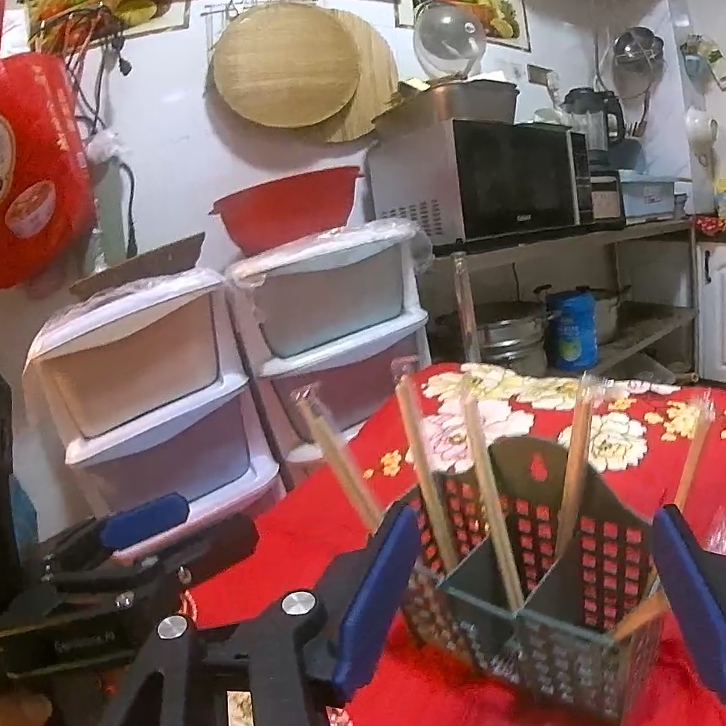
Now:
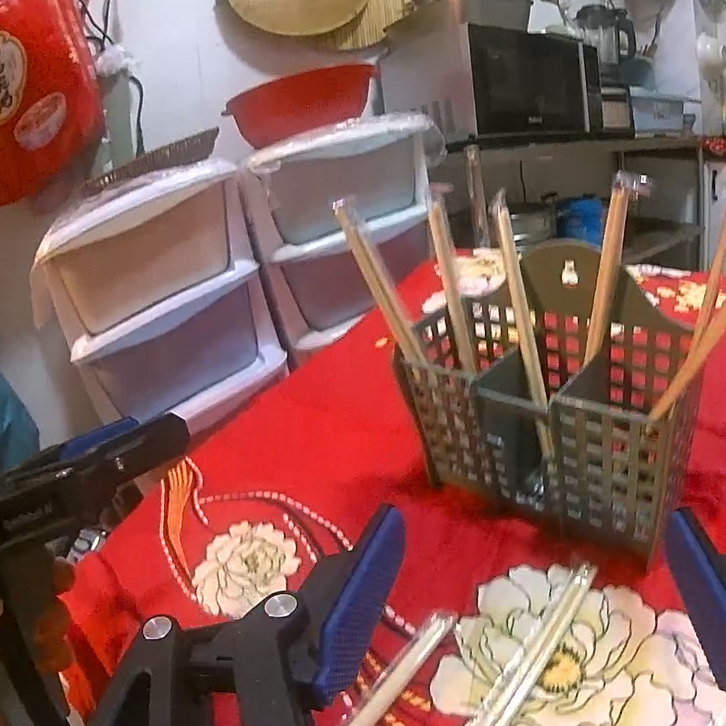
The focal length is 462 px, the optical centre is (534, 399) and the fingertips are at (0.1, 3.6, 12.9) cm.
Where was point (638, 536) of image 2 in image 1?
[608, 713]
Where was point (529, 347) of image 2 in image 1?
[500, 535]
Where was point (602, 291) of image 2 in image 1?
[571, 488]
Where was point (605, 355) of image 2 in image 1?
[577, 546]
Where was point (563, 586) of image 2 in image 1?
out of view
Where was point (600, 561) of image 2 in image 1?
out of view
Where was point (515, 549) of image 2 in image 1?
[492, 717]
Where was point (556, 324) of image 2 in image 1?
[527, 510]
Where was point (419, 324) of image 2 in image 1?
[391, 508]
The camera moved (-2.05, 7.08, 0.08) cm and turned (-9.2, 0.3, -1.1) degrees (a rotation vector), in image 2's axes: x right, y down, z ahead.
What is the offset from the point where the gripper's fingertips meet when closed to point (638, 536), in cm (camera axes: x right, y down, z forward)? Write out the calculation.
Match in image 1: (608, 713)
Lens distortion: too large to triangulate
Depth ≈ 25.0 cm
Right of the camera ≈ 5.9 cm
Down from the camera ≈ 7.8 cm
Offset = (right, down, depth) − fingertips = (5.9, 7.8, 25.0) − (0.1, 3.6, 12.9) = (5.8, 4.2, 12.1) cm
Between the fingers? no
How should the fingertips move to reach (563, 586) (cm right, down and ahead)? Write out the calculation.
Match in image 1: out of view, so can't triangulate
Depth ≈ 24.7 cm
Right of the camera ≈ 1.7 cm
Down from the camera ≈ 10.7 cm
Offset = (right, down, depth) − fingertips = (1.7, 10.7, 24.7) − (0.1, 3.6, 12.9) = (1.6, 7.1, 11.8) cm
Between the fingers? no
